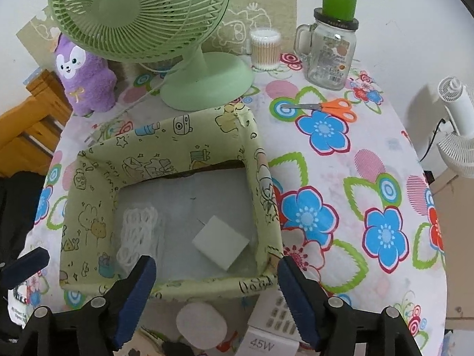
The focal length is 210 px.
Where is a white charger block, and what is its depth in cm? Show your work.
Location: (218, 241)
Opposite edges: (202, 228), (238, 256)
Size in pixels = √((238 - 202)² + (256 - 228)²) = 46 px
Real size ≈ 4.5 cm
Depth = focal length × real size / size in pixels = 210 × 4.5 / 46 = 20.5 cm
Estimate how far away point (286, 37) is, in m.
0.327
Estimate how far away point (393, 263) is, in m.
0.188
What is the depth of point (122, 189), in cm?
27.7
